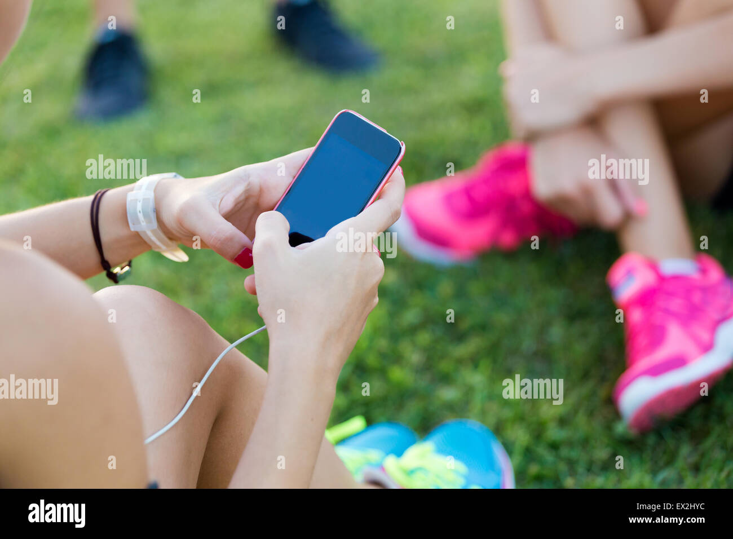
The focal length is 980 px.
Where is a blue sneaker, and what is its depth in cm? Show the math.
Pixel: (447, 460)
Endpoints: (364, 471), (506, 455)
Size in pixels = √((506 − 364)² + (471 − 455)²) = 143 px
Real size ≈ 13.7 cm
Distance from the camera = focal length × real size ÷ size in pixels = 980 × 13.7 ÷ 143 = 93.9 cm
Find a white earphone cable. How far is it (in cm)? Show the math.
Pixel: (201, 385)
Endpoints: (148, 443), (263, 326)
Size in pixels = √((263 − 148)² + (443 − 326)²) = 164 px
Real size ≈ 12.0 cm
Distance from the camera = focal length × real size ÷ size in pixels = 980 × 12.0 ÷ 164 = 71.7 cm
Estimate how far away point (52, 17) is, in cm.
196.1
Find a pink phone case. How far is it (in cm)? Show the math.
Pixel: (322, 138)
Endpoints: (285, 189), (403, 149)
Size in pixels = √((403 − 285)² + (189 − 149)²) = 125 px
Real size ≈ 10.3 cm
Distance from the camera = focal length × real size ÷ size in pixels = 980 × 10.3 ÷ 125 = 80.8 cm
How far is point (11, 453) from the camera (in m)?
0.61
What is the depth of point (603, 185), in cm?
110.7
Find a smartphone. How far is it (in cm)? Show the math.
Pixel: (339, 176)
Endpoints: (290, 241), (380, 127)
Size in pixels = √((380 − 290)² + (241 − 127)²) = 145 px
Real size ≈ 12.0 cm
Distance from the camera = focal length × real size ÷ size in pixels = 980 × 12.0 ÷ 145 = 81.1 cm
